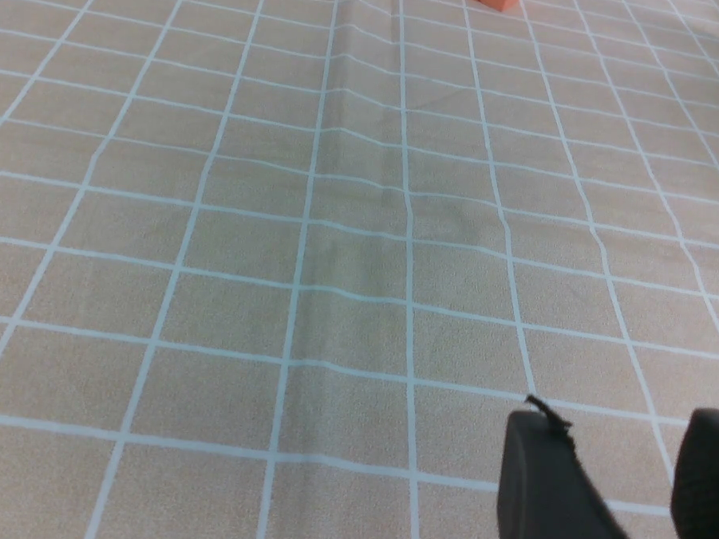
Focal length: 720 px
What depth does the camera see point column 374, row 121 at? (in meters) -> 0.402 m.
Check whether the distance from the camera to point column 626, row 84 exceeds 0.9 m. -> No.
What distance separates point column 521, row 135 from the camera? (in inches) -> 17.0 in.
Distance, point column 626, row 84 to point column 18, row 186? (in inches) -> 16.0 in.
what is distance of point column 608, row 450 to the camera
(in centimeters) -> 26.6 cm.
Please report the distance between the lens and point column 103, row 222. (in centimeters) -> 29.1 cm.
